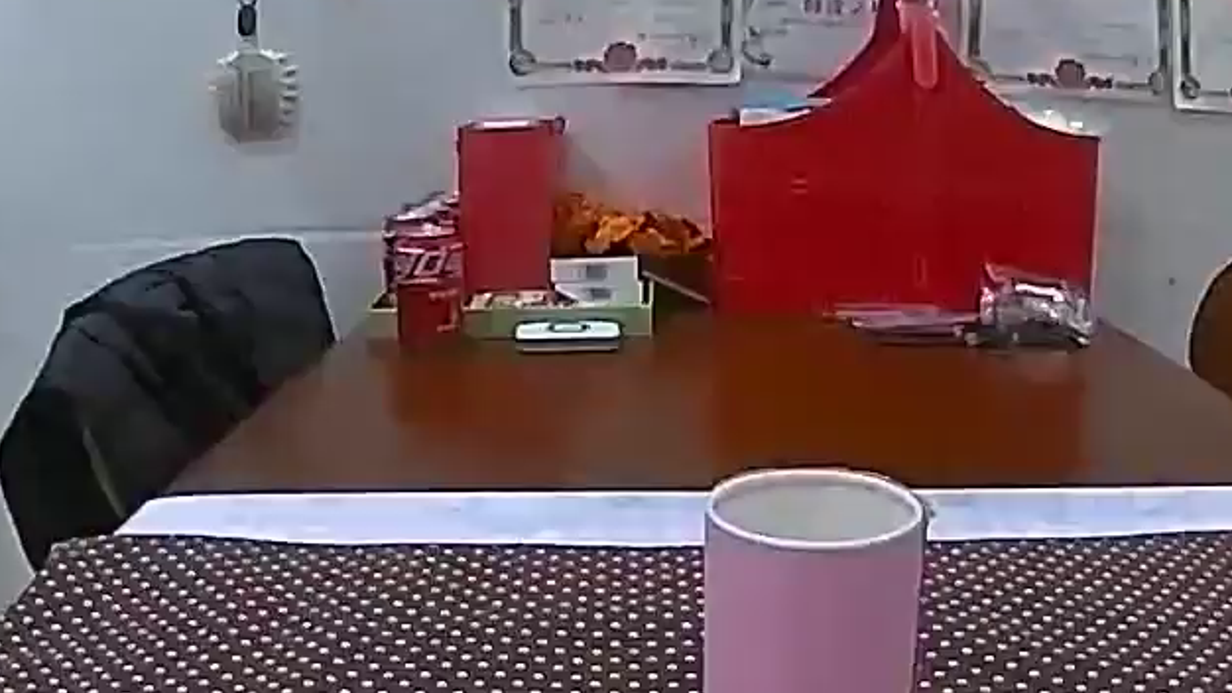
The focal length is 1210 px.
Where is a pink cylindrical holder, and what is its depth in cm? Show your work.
Pixel: (811, 642)
Opposite edges: (703, 635), (918, 643)
Size in the image = sqrt((918 - 703)**2 + (643 - 635)**2) = 215 px
Physical size ~ 7.3 cm
Distance = focal length * physical size / size in the image = 1210 * 7.3 / 215 = 41.1 cm
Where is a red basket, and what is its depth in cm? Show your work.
Pixel: (900, 199)
Opposite edges: (707, 148), (1099, 148)
Size in the image = 1099 - 707 = 392 px
Physical size ~ 39.0 cm
Distance = focal length * physical size / size in the image = 1210 * 39.0 / 392 = 120.4 cm
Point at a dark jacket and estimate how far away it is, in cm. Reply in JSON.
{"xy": [162, 377], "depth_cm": 86.5}
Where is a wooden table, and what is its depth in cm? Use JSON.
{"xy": [713, 396], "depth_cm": 90.4}
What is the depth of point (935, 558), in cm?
61.5
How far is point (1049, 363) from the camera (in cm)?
102.0
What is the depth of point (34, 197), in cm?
125.0
